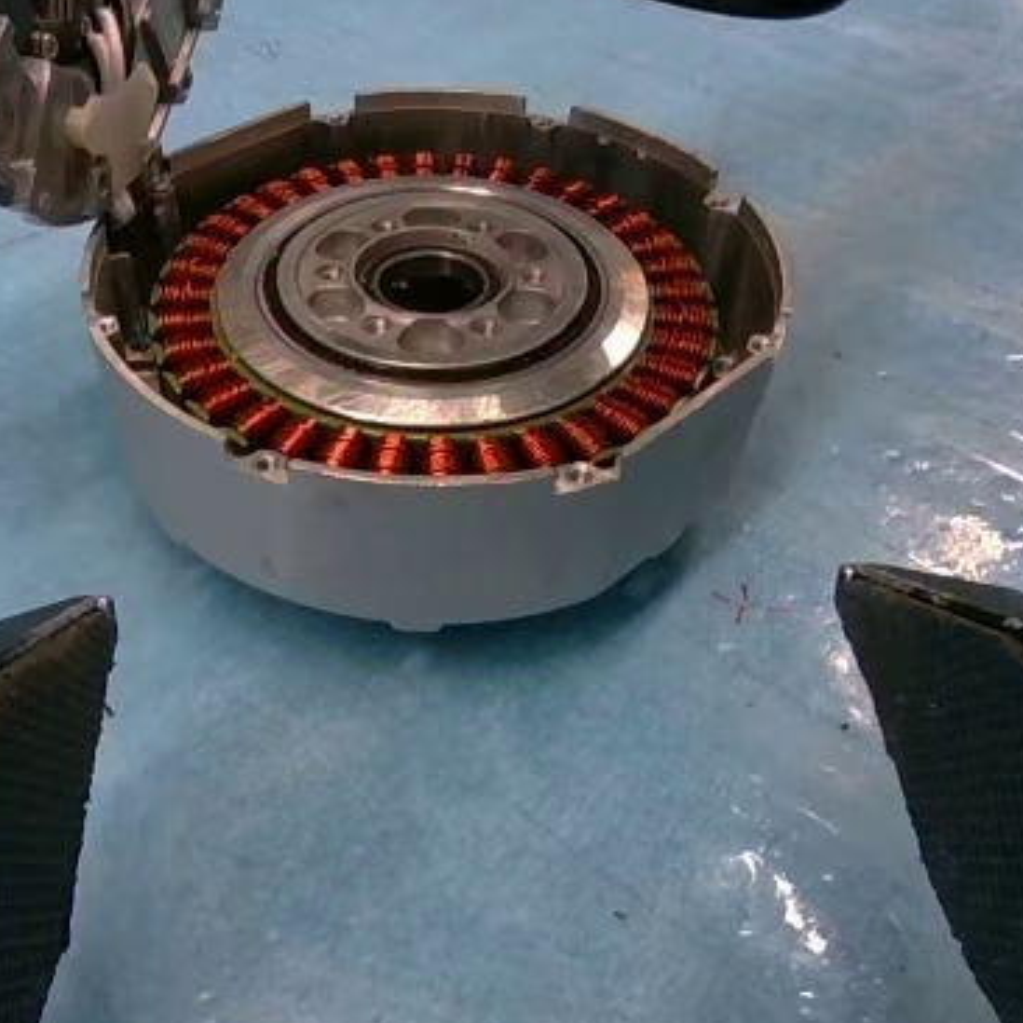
**Question:** Set the gripper width for the round silver metal motor housing at (423,306): how wide is it?
**Answer:** approx. 8.4 centimetres

**Question:** Depth to the round silver metal motor housing at (423,306), please.
**Answer:** approx. 15.3 centimetres

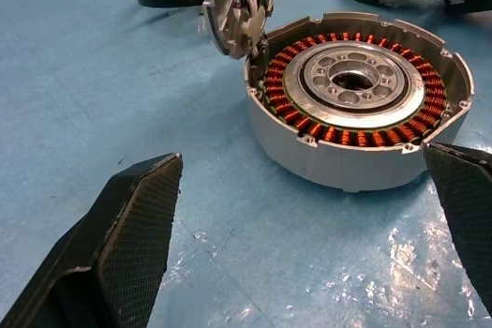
**Question:** Depth to the round silver metal motor housing at (379,93), please.
**Answer:** approx. 15.4 centimetres

